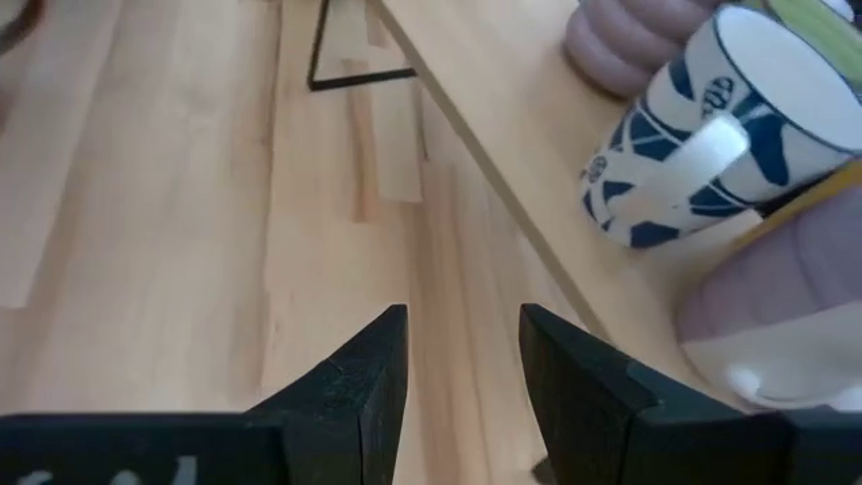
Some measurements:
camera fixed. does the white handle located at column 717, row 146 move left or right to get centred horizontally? Left
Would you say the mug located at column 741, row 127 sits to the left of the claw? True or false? False
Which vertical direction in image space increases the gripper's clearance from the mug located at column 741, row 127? Down
